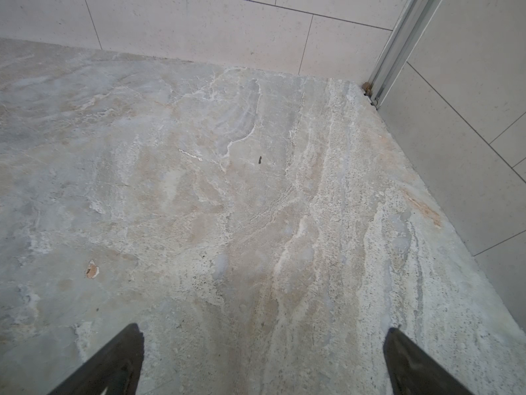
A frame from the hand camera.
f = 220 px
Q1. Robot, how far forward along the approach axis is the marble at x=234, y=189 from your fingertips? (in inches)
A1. That'd be 5.4 inches.

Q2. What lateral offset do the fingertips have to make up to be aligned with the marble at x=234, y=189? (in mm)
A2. It's 35 millimeters left.

